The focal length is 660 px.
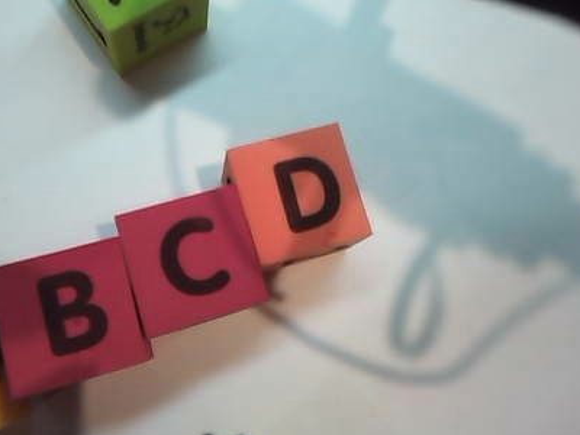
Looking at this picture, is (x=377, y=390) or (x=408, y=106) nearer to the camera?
(x=377, y=390)

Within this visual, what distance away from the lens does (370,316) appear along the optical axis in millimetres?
323

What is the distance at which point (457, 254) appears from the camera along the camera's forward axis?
0.335m

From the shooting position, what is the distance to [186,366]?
30.7 centimetres

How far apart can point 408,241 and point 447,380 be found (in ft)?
0.229

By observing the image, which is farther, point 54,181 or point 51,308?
point 54,181

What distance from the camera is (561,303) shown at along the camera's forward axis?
1.111ft

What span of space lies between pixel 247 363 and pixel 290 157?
0.334 ft

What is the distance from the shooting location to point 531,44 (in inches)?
14.22

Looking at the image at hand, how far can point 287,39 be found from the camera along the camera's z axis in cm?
34.1

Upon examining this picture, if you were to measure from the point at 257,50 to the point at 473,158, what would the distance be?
126 millimetres

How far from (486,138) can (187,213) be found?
171 mm

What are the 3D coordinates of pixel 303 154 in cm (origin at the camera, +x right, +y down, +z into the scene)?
(0.6, -2.7, 27.8)

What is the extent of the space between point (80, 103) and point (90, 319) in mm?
117

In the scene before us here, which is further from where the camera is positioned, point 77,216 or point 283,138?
point 77,216

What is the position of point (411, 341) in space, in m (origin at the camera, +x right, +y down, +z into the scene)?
(0.059, 0.061, 0.324)

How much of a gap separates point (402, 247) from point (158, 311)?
131mm

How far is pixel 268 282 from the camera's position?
318 millimetres

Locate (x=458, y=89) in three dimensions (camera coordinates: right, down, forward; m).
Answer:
(0.090, -0.069, 0.350)

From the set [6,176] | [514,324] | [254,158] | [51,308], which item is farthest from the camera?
[514,324]

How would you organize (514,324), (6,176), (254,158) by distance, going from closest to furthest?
(254,158), (6,176), (514,324)

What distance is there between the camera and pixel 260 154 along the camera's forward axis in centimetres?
27.6

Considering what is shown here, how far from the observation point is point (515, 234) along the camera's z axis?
0.341m
